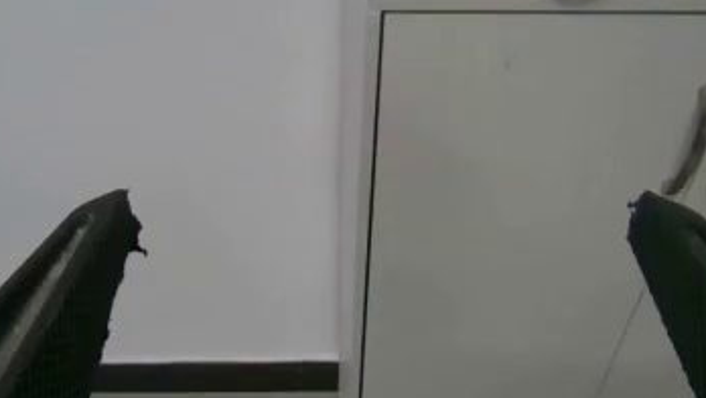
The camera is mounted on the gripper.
the point at 540,228 z distance from camera: 502 mm
lens-to-point at 621,126 distance: 454 mm
camera depth of the point at 374,27: 393 mm
the point at 270,33 → the point at 374,27 length: 308 mm
